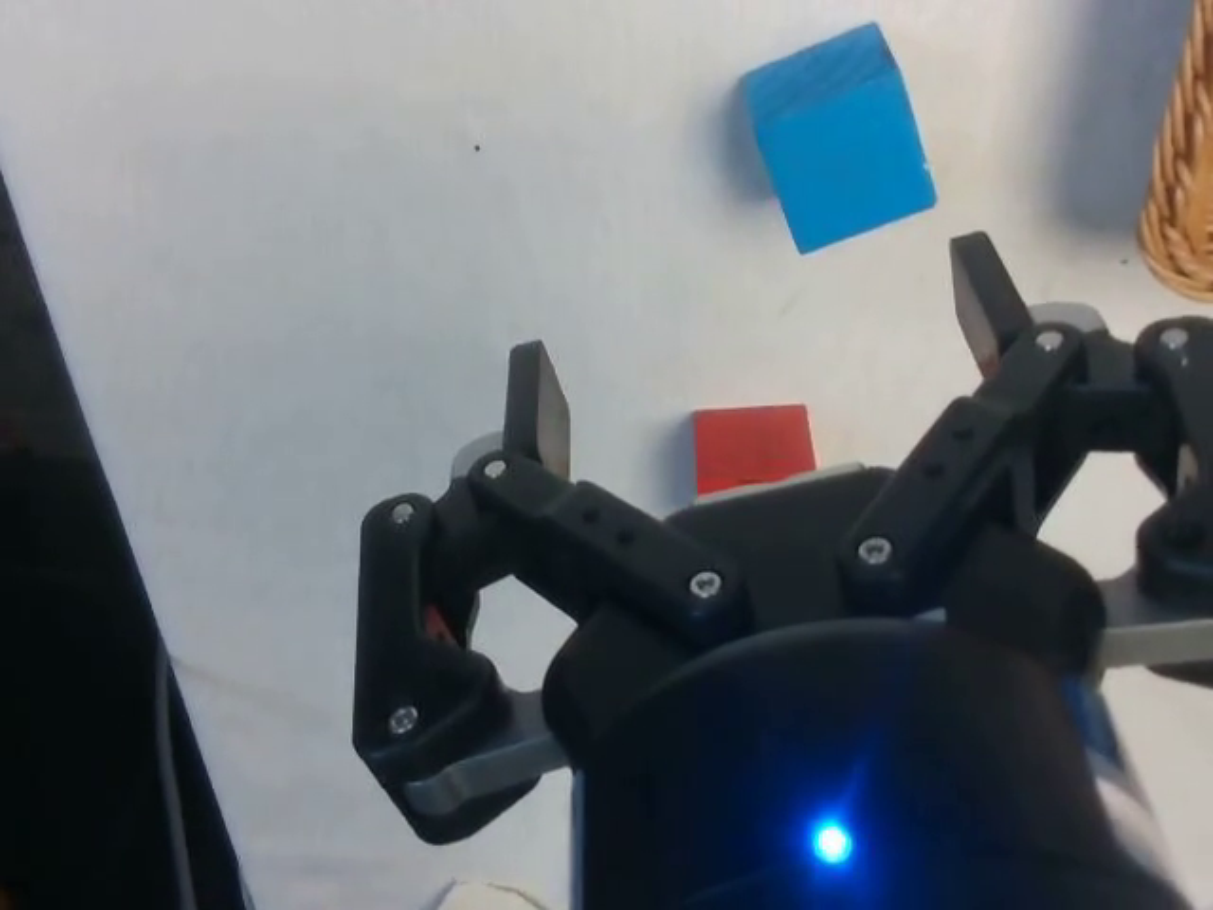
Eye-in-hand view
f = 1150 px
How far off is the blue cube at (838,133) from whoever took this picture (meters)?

roughly 0.373 meters

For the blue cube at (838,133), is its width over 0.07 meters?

no

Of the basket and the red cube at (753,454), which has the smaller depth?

the basket

